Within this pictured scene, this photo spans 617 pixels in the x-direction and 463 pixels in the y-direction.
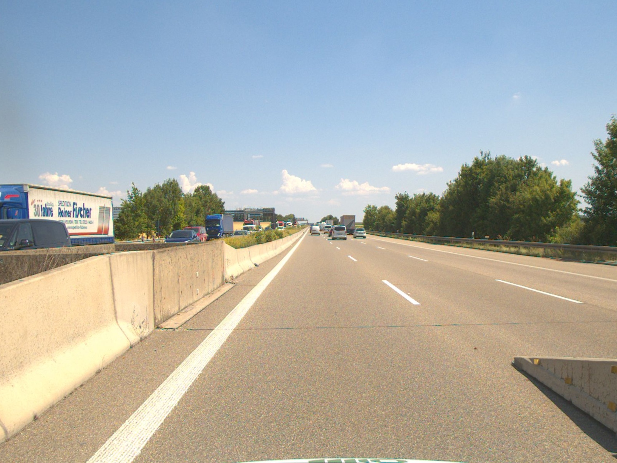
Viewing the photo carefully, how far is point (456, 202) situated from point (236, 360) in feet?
218

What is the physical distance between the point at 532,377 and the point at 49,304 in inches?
193

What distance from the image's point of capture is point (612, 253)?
96.5ft

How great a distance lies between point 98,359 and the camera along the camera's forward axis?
264 inches

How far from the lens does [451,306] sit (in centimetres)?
1273

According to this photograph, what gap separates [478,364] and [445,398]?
1.62m

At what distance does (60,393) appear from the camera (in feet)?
18.1

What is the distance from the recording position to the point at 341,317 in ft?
36.3

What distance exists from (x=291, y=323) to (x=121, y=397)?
4891 mm

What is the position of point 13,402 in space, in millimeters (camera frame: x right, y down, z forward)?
(-2223, 1228, 4761)

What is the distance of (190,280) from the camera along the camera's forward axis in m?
12.1

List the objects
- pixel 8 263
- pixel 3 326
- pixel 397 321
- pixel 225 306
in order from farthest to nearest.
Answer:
pixel 225 306, pixel 397 321, pixel 8 263, pixel 3 326

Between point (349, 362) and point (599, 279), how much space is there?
50.0 feet

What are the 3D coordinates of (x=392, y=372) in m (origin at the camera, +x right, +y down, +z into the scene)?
(0.92, 1.47, 6.80)

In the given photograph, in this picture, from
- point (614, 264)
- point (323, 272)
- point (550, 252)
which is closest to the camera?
point (323, 272)

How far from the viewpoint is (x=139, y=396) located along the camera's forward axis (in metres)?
5.82

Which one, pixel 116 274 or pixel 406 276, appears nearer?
pixel 116 274

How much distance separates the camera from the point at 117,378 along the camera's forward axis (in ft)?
21.3

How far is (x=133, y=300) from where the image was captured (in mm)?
8481

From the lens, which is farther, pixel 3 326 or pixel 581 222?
pixel 581 222

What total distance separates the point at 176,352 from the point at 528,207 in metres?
44.8

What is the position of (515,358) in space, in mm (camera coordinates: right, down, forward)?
(2547, 1493, 7615)

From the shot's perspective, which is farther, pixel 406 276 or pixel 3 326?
pixel 406 276
